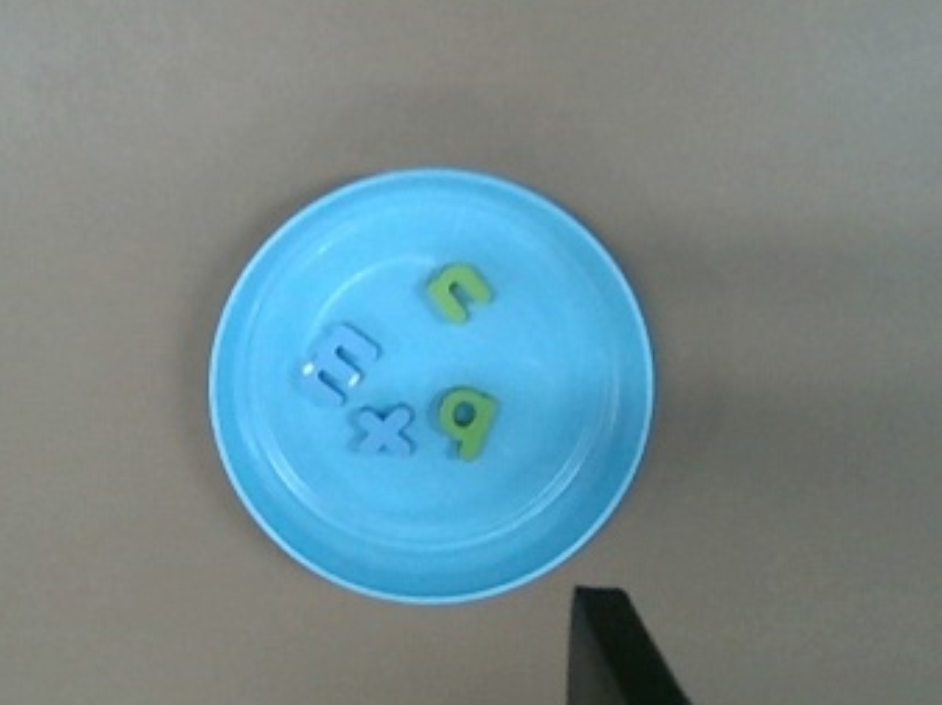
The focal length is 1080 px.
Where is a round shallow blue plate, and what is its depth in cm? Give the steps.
Position in the image: (436, 374)
Edges: (210, 385), (653, 385)
Size in the image = 653 − 210 = 443 px
Physical size ≈ 19.9 cm
Distance from the camera = focal length × physical size / size in the image = 1080 × 19.9 / 443 = 48.5 cm
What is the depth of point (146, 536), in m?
0.524
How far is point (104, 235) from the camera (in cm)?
51.0
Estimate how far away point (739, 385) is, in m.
0.508
